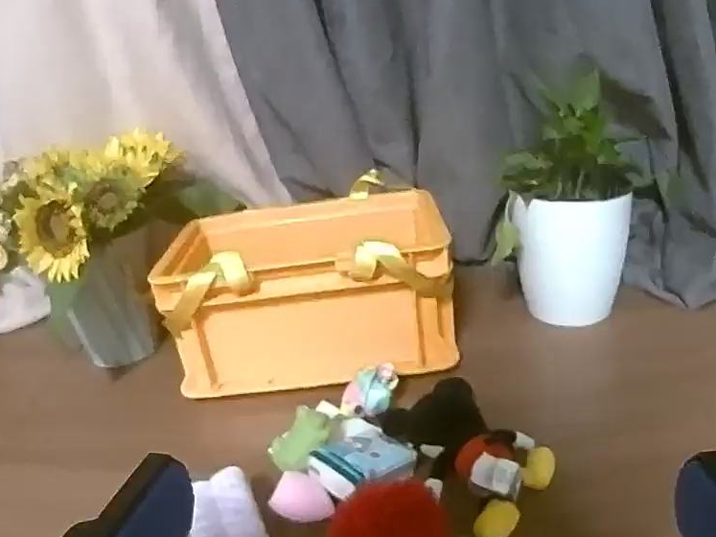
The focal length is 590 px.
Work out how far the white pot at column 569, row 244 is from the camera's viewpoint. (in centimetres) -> ~60.6 centimetres
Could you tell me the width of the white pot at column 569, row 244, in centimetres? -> ~11.8 centimetres
